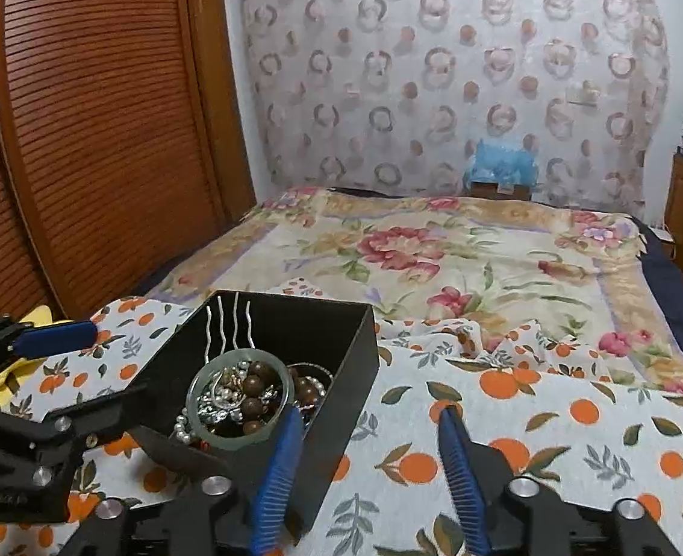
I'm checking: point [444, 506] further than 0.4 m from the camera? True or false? False.
